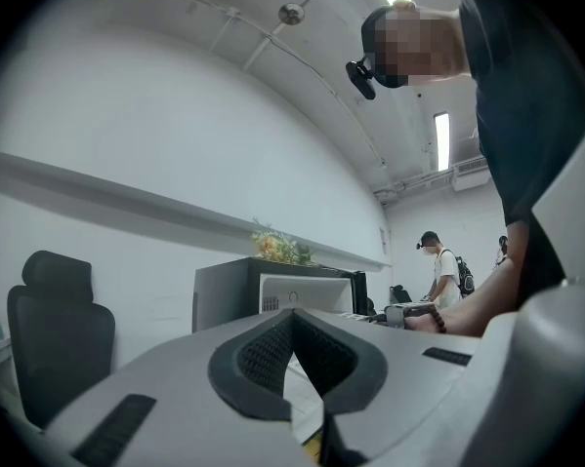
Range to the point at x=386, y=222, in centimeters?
It's roughly 319.3cm from the lens.

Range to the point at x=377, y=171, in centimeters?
It's roughly 241.3cm from the lens.

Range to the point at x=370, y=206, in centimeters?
It's roughly 252.4cm from the lens.

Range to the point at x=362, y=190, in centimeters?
It's roughly 243.1cm from the lens.

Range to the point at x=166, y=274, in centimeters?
It's roughly 55.2cm from the lens.

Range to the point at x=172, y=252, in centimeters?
It's roughly 59.5cm from the lens.

